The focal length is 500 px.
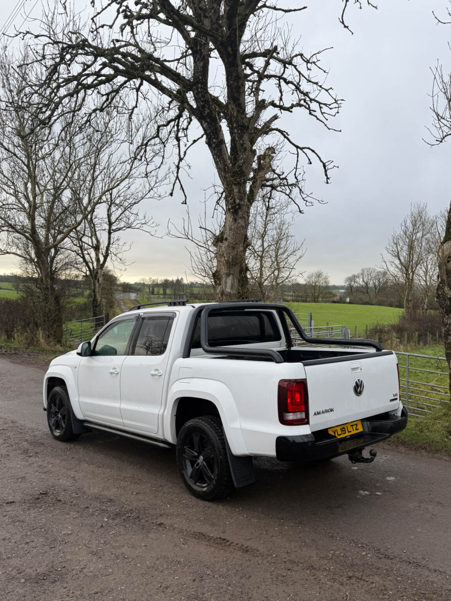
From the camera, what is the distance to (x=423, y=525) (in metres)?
4.30

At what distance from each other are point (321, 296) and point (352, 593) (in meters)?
45.4

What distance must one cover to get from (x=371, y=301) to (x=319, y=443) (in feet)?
178

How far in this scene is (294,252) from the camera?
20363 mm

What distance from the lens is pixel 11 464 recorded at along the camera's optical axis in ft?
19.8

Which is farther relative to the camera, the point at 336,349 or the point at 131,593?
the point at 336,349

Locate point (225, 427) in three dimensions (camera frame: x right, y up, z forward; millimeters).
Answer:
(-2, -1138, 4542)

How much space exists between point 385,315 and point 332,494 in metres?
42.5

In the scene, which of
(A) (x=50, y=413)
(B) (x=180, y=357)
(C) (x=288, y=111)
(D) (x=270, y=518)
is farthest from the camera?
(C) (x=288, y=111)

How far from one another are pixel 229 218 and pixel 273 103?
12.9 feet

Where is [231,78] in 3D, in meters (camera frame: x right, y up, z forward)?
(0.13, 4.58, 10.17)

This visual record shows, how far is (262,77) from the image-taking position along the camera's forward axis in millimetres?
11773

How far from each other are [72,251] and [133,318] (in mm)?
18934

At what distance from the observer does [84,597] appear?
3311 millimetres

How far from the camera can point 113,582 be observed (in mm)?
3471

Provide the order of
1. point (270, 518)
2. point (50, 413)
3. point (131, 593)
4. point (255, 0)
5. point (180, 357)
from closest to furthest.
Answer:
point (131, 593), point (270, 518), point (180, 357), point (50, 413), point (255, 0)

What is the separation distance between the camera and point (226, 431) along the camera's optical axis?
14.9 feet

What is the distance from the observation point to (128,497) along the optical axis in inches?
196

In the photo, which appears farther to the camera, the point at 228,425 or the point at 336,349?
the point at 336,349

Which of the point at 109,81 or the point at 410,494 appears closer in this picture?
the point at 410,494

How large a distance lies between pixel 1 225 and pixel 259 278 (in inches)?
405

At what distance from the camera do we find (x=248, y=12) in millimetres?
10233

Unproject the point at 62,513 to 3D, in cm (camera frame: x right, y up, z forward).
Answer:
(-146, -192, 462)
